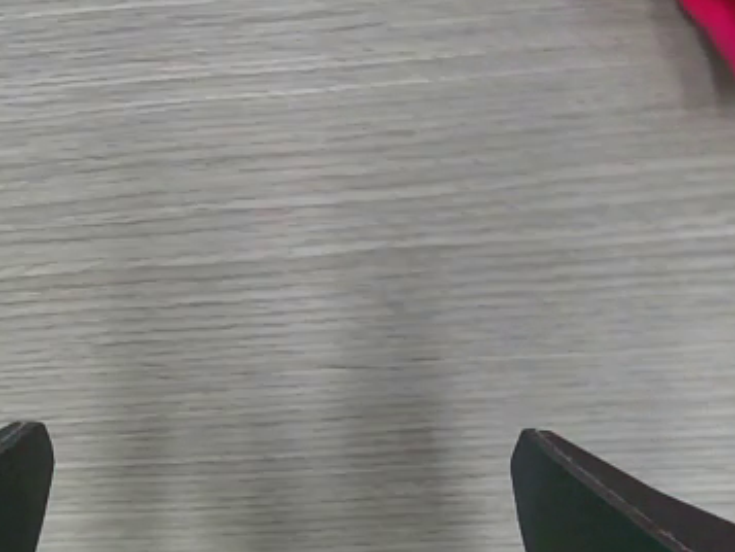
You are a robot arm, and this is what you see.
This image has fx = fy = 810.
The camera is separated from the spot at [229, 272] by 21.4 cm.
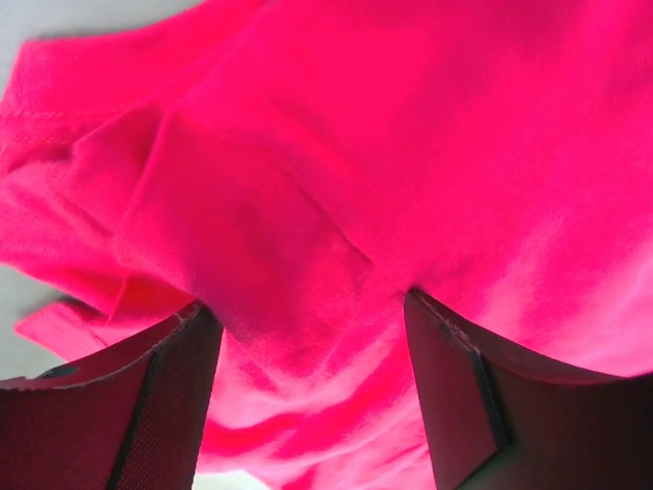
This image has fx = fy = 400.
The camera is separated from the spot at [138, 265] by 12.7 cm.
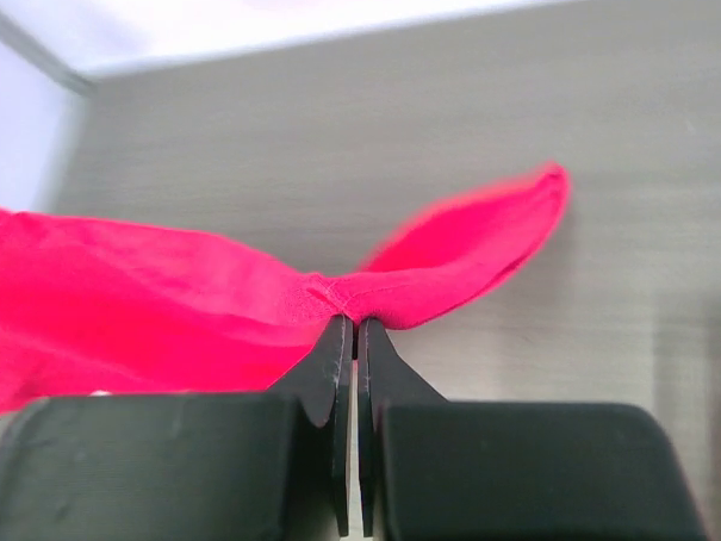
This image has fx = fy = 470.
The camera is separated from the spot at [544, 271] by 48.0 cm.
